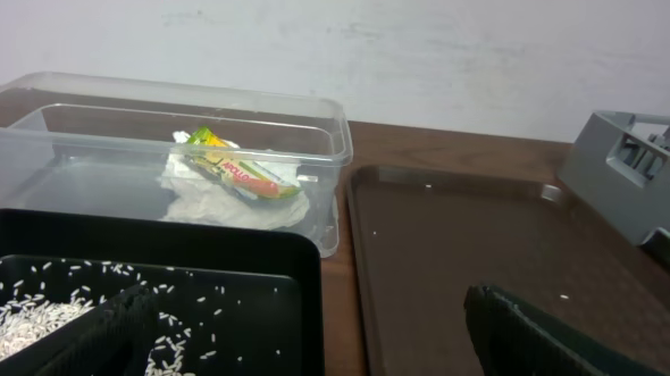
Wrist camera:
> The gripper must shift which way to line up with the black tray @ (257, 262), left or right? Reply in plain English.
From what I can see, left.
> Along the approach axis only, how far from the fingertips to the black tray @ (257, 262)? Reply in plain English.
6.9 inches along the approach axis.
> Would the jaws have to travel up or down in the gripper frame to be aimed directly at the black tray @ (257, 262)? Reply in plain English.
It's down.
